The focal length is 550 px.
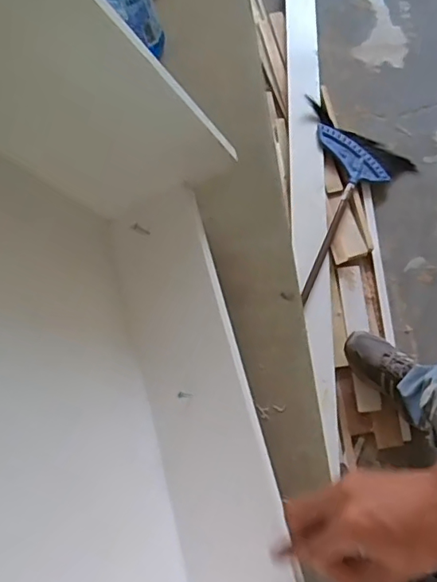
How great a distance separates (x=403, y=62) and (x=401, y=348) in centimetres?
88.3

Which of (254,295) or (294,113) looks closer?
(254,295)

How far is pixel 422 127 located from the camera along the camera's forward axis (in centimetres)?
151.4

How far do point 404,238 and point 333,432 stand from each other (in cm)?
53.9

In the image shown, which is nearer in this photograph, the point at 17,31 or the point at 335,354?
the point at 17,31

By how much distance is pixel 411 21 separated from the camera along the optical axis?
1.666 metres

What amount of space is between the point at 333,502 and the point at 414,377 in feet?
2.614

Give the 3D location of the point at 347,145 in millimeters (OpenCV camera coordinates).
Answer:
(351, -395, 1470)

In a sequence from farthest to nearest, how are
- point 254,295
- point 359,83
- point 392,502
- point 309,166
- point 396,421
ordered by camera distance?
point 359,83 > point 309,166 > point 396,421 > point 254,295 > point 392,502

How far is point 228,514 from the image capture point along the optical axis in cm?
49.8

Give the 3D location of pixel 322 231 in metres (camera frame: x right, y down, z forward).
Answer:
(0.265, -0.149, 1.368)

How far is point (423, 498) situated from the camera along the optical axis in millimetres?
393

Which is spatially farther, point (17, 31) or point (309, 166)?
point (309, 166)

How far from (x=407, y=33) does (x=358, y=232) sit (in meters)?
0.724

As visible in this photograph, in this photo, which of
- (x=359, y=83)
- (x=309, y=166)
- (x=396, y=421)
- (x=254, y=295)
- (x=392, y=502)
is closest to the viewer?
(x=392, y=502)

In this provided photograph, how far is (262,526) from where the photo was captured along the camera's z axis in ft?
1.609

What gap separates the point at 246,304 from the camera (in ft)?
1.935

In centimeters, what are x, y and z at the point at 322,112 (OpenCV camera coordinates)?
(29.2, -49.6, 151.9)

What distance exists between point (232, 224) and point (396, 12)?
1443 mm

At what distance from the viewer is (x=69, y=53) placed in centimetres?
44.2

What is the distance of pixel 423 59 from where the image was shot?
1600mm

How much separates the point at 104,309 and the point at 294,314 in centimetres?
19.7

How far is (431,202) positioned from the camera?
140.8 centimetres
